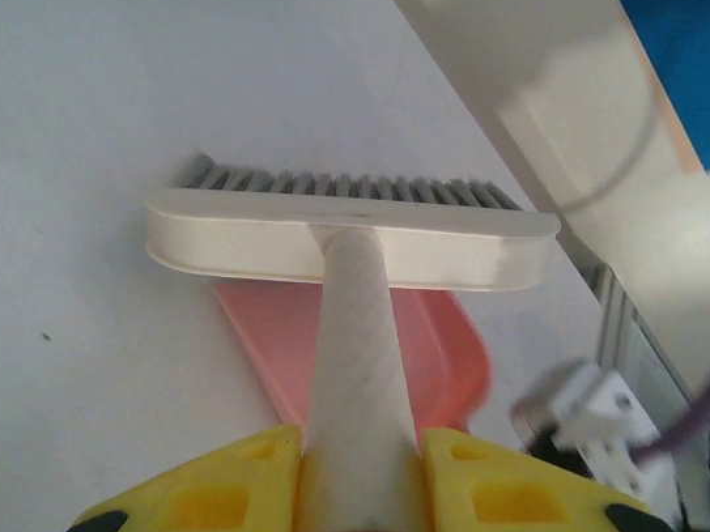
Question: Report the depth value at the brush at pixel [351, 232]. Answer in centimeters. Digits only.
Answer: 17.1

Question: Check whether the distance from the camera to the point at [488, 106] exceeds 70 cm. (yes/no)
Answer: No

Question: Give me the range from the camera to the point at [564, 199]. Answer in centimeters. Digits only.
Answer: 54.5

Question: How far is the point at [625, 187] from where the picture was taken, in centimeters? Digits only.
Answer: 50.7

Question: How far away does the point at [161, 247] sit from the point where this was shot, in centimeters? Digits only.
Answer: 18.2

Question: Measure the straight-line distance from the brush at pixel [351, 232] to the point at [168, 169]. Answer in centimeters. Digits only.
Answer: 11.7

